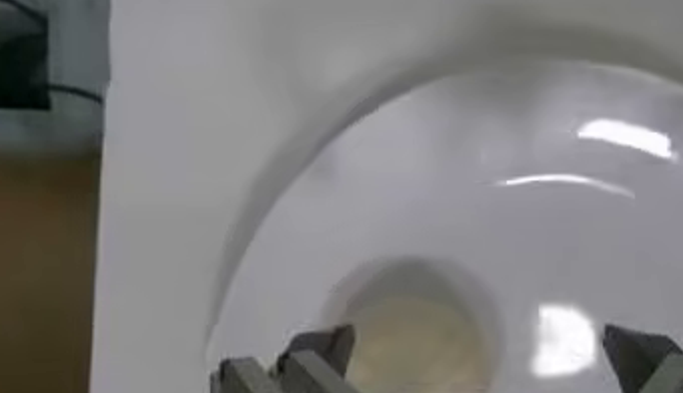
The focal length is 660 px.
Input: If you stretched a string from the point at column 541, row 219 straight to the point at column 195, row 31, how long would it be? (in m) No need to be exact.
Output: ~0.19 meters
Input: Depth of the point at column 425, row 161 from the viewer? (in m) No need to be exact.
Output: ~0.31 meters
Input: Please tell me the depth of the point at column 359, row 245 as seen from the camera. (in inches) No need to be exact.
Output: ~12 inches
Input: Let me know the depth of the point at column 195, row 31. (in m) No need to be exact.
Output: ~0.33 meters
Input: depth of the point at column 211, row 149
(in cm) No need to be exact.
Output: ~33 centimeters
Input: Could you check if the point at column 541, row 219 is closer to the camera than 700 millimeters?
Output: yes
